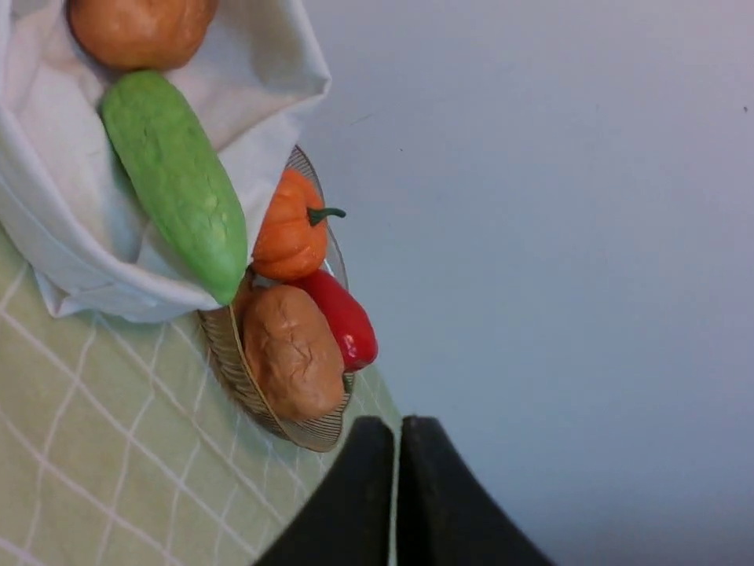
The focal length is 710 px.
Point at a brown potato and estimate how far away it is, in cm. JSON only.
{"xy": [140, 30], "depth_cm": 34.3}
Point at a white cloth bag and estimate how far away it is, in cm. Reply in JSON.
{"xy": [36, 188], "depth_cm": 25.4}
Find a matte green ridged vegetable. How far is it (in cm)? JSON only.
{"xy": [174, 178], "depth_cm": 33.3}
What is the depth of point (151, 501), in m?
0.353
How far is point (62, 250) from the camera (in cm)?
27.7
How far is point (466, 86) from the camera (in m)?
0.588
